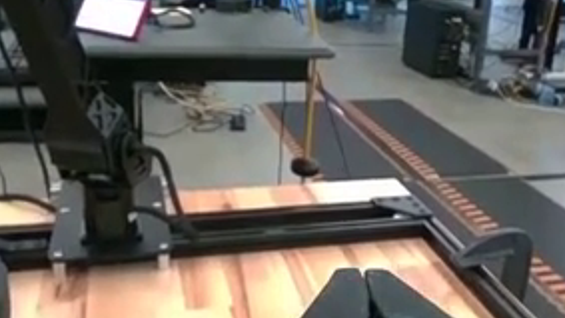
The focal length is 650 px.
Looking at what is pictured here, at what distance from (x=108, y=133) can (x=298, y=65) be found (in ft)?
1.85

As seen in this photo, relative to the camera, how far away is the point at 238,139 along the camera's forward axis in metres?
3.67

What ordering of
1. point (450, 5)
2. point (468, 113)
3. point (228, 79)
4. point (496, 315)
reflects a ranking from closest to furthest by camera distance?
1. point (496, 315)
2. point (228, 79)
3. point (468, 113)
4. point (450, 5)

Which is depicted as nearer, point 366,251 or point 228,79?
point 366,251

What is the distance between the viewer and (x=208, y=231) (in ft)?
2.48

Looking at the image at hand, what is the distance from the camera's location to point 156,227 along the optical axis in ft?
2.42

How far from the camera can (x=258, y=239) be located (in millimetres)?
740

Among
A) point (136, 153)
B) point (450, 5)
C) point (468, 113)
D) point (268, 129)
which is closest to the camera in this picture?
point (136, 153)

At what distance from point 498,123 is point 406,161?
0.99 meters

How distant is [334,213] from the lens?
0.81 meters

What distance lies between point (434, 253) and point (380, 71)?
4598 mm

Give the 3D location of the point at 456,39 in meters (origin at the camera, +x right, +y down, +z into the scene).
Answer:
(1.332, -0.912, 4.917)

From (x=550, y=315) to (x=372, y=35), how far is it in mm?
4053

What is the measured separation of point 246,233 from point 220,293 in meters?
0.11

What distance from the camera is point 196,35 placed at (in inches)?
47.24

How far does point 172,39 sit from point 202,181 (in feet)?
6.44

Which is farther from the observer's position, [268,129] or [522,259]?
[268,129]

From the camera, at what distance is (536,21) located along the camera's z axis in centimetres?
483.8

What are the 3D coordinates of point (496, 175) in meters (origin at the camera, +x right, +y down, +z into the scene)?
(1.086, 0.082, 3.235)

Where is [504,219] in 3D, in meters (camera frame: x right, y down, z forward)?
(0.955, 0.258, 2.734)

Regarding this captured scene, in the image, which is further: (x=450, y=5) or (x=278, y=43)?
(x=450, y=5)

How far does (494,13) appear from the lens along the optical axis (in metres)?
5.11

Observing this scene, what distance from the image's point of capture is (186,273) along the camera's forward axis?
0.69 m
